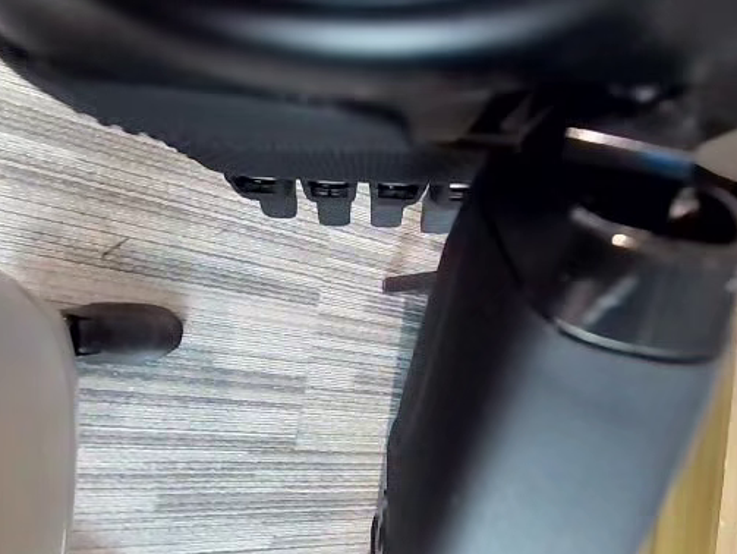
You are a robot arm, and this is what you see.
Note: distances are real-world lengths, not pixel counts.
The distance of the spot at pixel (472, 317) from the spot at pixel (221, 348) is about 562 mm.
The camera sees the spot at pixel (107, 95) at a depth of 52 mm.
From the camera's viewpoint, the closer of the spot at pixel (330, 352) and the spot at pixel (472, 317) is the spot at pixel (472, 317).
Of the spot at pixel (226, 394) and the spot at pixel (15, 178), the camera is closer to the spot at pixel (15, 178).
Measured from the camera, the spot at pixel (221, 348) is 562 mm away.
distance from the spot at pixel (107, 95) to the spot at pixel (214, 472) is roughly 598 mm
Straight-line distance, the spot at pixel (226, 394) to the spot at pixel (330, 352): 150 mm.
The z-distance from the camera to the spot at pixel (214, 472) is 557 mm.
